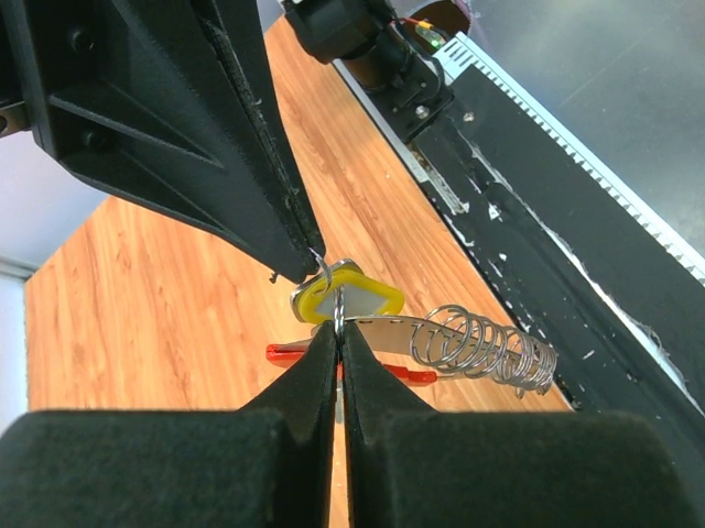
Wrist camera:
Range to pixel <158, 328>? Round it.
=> 63 centimeters
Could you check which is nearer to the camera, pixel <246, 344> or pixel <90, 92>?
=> Pixel <90, 92>
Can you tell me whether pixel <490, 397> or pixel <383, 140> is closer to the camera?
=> Pixel <490, 397>
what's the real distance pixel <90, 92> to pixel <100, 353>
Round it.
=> 67 centimeters
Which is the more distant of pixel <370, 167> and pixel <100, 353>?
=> Pixel <100, 353>
